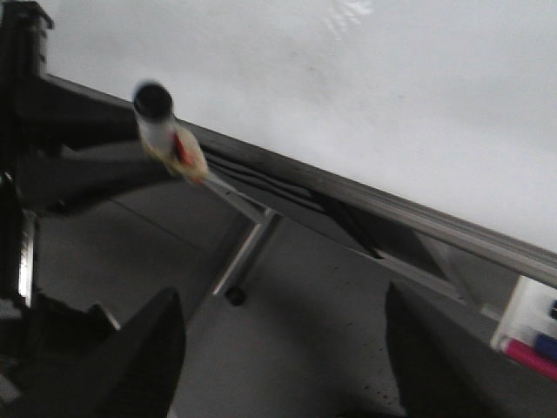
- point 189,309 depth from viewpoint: 150 cm
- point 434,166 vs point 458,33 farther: Point 434,166
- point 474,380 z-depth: 7 cm
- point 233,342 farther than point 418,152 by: 114 cm
